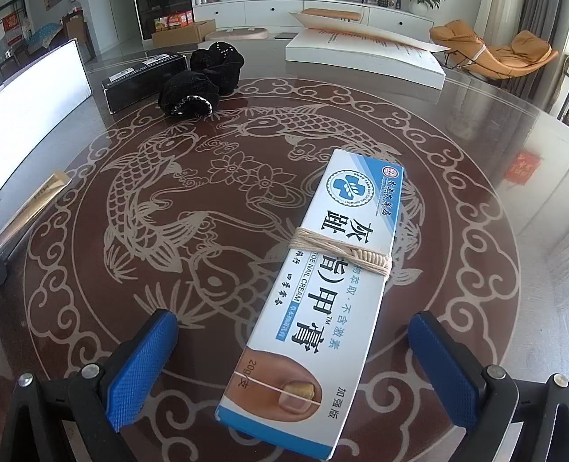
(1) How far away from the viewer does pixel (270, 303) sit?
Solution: 9.6 centimeters
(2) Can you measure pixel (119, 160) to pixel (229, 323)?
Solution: 16.9 centimeters
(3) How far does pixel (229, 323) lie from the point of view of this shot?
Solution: 11.5 centimeters
